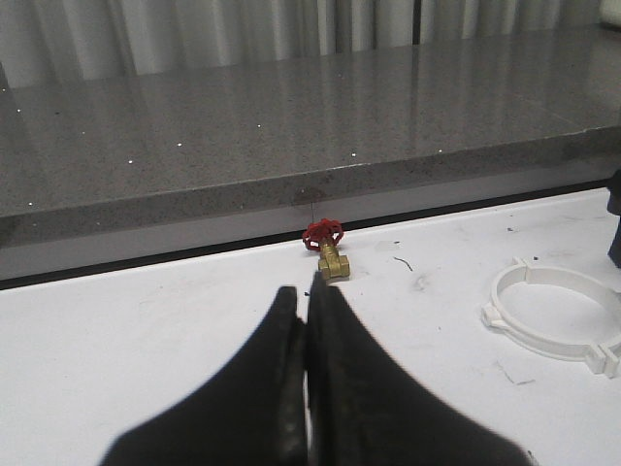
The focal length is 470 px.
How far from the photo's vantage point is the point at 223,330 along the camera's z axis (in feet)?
1.623

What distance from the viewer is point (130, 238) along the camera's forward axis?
591mm

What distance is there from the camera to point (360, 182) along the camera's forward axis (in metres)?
0.612

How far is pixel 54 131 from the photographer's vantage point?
78.8 centimetres

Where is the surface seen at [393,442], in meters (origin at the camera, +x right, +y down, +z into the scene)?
(0.010, 0.029, 0.061)

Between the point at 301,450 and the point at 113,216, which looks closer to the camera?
the point at 301,450

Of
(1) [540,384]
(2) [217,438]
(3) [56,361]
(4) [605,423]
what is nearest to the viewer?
(2) [217,438]

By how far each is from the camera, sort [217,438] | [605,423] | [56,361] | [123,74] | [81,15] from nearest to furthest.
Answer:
[217,438] → [605,423] → [56,361] → [81,15] → [123,74]

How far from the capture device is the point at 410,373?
43.0 cm

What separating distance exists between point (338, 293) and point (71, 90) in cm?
106.9

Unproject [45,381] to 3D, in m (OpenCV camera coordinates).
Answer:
(-0.250, 0.160, 0.451)

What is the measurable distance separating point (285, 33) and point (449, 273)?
801 mm

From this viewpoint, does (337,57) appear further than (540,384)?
Yes

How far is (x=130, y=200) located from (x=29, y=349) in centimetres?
18.6

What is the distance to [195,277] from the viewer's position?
1.893ft

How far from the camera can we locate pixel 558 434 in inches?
14.58

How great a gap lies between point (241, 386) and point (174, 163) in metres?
0.601

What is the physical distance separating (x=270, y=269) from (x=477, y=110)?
1.370 ft

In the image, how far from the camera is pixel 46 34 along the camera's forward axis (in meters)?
1.046

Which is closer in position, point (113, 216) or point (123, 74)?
point (113, 216)

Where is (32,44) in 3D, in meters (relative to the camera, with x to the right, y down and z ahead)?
(-0.606, -0.364, 1.043)

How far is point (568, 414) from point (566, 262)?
0.716 ft

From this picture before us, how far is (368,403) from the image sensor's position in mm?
71
